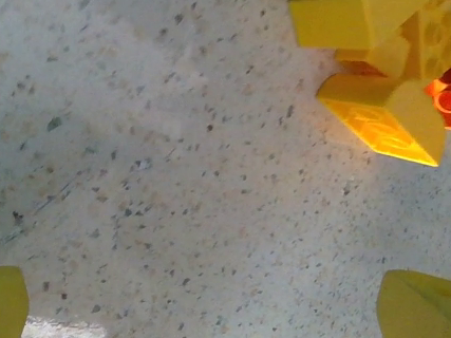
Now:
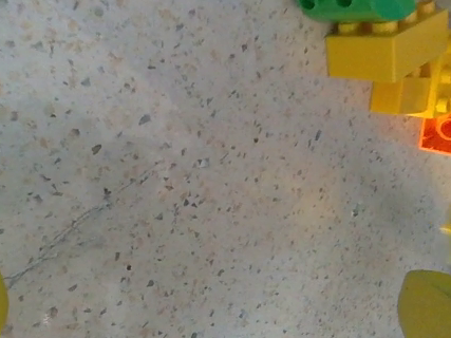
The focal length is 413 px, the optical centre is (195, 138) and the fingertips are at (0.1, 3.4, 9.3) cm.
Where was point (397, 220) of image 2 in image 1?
[398, 190]
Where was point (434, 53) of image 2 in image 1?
[422, 2]
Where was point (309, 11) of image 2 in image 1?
out of view
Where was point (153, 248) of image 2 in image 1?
[93, 270]
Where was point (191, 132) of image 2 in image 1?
[121, 130]
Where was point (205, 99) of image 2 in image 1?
[134, 89]
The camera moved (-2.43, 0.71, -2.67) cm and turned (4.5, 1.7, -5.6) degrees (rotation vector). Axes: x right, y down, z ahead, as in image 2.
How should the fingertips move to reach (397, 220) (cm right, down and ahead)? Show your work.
Match in image 1: (398, 190)
Lens distortion: small
Corrected for the turn = (398, 190) rotated by (-4.5, -1.7, 5.6) degrees = (378, 241)
Parallax in y = 241 - 220 = 21 px
Pixels from centre = 241 - 138 = 103 px
Depth = (focal length * move down - pixels from centre * move ahead) / parallax = (413 * 0.71 - 103 * (-2.67)) / 21 = (293.23 - (-275.01)) / 21 = 568.24 / 21 = 27.1 cm
Right of the camera ≈ 13.4 cm
Down from the camera ≈ 5.4 cm
Offset = (right, down, depth) - fingertips = (13.4, 5.4, 27.1) - (0.1, 3.4, 9.3) = (13.3, 2.0, 17.8) cm
Between the fingers? no
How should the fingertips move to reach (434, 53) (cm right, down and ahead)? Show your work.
Match in image 1: (422, 2)
Lens distortion: small
Corrected for the turn = (422, 2) rotated by (-4.5, -1.7, 5.6) degrees = (412, 60)
Parallax in x = 412 - 434 = -22 px
Pixels from centre = 412 - 195 = 217 px
Depth = (focal length * move right - pixels from centre * move ahead) / parallax = (413 * (-2.43) - 217 * (-2.67)) / (-22) = (-1003.59 - (-579.39)) / (-22) = -424.2 / (-22) = 19.3 cm
Right of the camera ≈ 11.3 cm
Down from the camera ≈ -4.0 cm
Offset = (right, down, depth) - fingertips = (11.3, -4.0, 19.3) - (0.1, 3.4, 9.3) = (11.2, -7.4, 10.0) cm
Between the fingers? no
